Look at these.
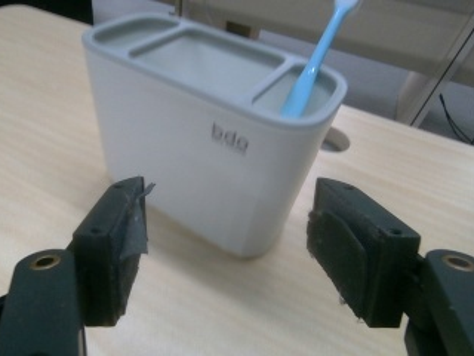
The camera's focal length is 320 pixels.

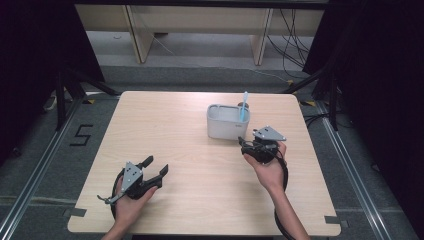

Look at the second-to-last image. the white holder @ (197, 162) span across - 6 inches
